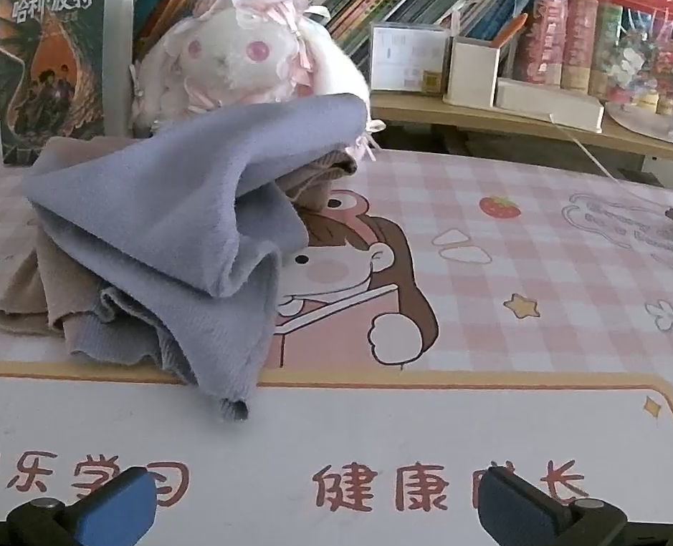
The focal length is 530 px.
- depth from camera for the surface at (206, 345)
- 273 mm.
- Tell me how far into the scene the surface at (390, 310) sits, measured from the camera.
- 349 mm.
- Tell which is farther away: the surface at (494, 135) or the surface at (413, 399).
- The surface at (494, 135).
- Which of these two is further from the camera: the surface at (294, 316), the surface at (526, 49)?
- The surface at (526, 49).
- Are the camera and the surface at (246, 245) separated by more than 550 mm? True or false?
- False.
